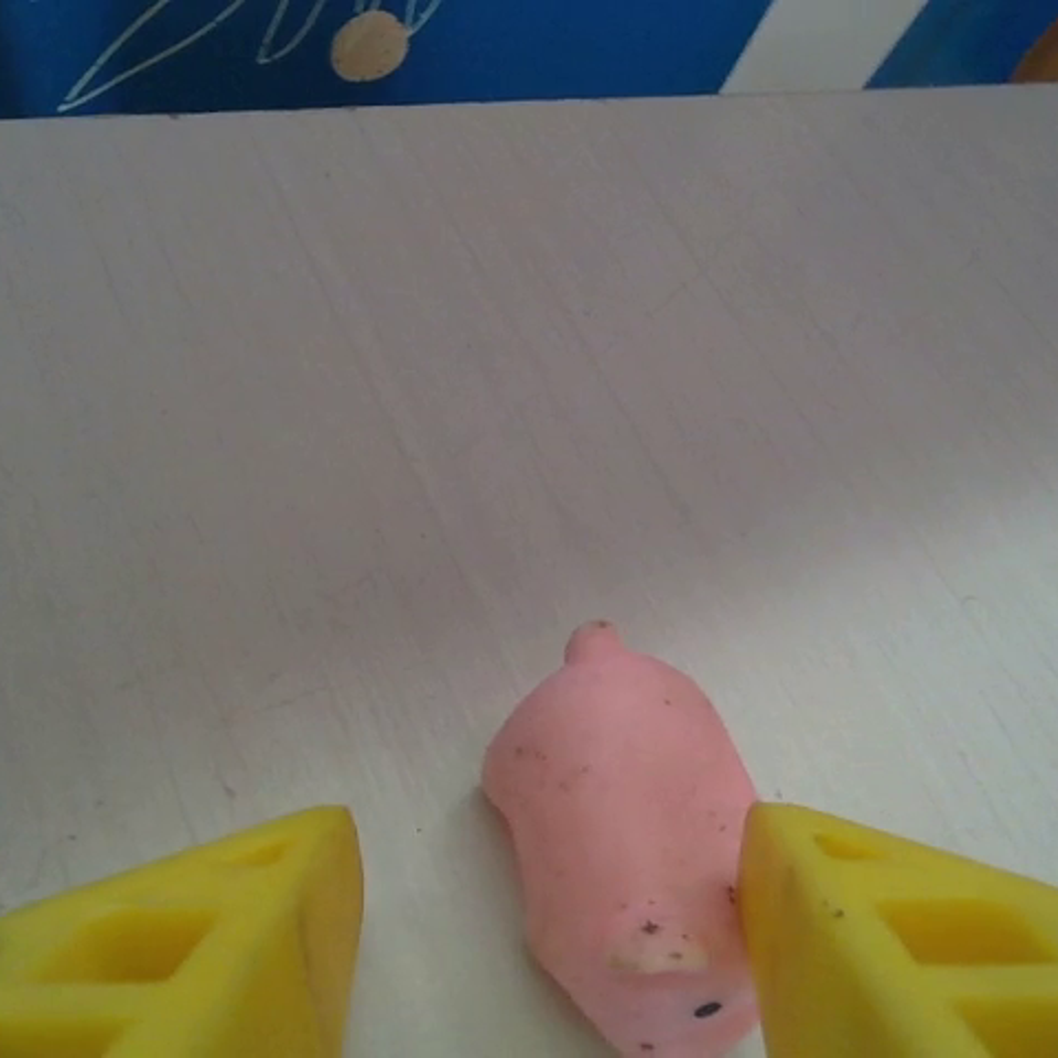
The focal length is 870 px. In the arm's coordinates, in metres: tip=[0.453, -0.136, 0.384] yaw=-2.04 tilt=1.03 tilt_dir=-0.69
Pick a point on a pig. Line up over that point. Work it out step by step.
Pig: pixel (624, 871)
Going straight down, the gripper lands at: (546, 852)
Error right in the picture ≈ 0.007 m
Error up in the picture ≈ -0.003 m
Picture right, in the arm's axes = (cos(yaw), sin(yaw)) = (cos(-2.04), sin(-2.04)) = (-0.452, -0.892)
Picture up, in the arm's axes = (-sin(yaw), cos(yaw)) = (0.892, -0.452)
Move = error right * picture right + error up * picture up = 0.007 * (-0.452, -0.892) + (-0.003) * (0.892, -0.452) = (-0.006, -0.005) m
New position = tip + move = (0.453, -0.136) + (-0.006, -0.005) = (0.447, -0.141) m
Length of the move = sqrt((-0.006)^2 + (-0.005)^2) = 0.008 m
Already lined up (within 0.02 m)? 0.008 < 0.02, so yes
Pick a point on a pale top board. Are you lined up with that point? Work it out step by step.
Pale top board: pixel (492, 397)
Going straight down, the gripper lands at: (546, 852)
Error right in the picture ≈ -0.003 m
Error up in the picture ≈ 0.075 m
Picture right, in the arm's axes = (cos(yaw), sin(yaw)) = (cos(-2.04), sin(-2.04)) = (-0.452, -0.892)
Picture up, in the arm's axes = (-sin(yaw), cos(yaw)) = (0.892, -0.452)
Move = error right * picture right + error up * picture up = -0.003 * (-0.452, -0.892) + 0.075 * (0.892, -0.452) = (0.068, -0.031) m
New position = tip + move = (0.453, -0.136) + (0.068, -0.031) = (0.521, -0.167) m
Length of the move = sqrt(0.068^2 + (-0.031)^2) = 0.075 m
Lined up (within 0.02 m)? 0.075 >= 0.02, so no
